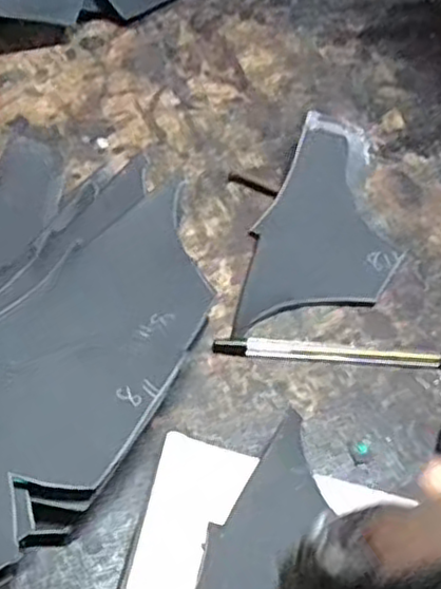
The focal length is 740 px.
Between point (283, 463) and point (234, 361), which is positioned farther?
point (234, 361)

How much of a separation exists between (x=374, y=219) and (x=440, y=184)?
5.9 cm

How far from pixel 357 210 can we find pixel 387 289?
5.3 centimetres

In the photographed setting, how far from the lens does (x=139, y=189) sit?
41.2 cm

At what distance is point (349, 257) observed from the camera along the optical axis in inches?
17.30

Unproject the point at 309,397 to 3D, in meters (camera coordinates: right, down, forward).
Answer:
(0.045, 0.053, 0.384)

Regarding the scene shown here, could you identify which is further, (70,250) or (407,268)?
(407,268)

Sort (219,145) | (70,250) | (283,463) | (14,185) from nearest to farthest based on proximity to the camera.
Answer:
(283,463) < (70,250) < (14,185) < (219,145)

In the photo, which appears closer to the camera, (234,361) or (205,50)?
(234,361)

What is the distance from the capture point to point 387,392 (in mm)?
393

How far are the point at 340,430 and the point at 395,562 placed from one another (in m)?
0.181

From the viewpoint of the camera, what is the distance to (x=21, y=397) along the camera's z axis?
1.038 feet

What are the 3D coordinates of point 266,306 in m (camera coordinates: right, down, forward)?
(0.024, 0.008, 0.416)

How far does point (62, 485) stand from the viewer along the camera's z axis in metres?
0.299

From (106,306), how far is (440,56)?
32.7cm

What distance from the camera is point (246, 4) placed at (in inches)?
22.24

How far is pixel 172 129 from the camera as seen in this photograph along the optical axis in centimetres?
48.4

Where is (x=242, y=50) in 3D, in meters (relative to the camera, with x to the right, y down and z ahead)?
(0.012, -0.159, 0.535)

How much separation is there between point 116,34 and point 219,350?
0.256m

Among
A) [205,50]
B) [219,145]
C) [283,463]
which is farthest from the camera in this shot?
[205,50]

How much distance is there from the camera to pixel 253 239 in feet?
1.441

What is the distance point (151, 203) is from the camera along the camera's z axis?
1.311ft

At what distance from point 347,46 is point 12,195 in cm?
26.0
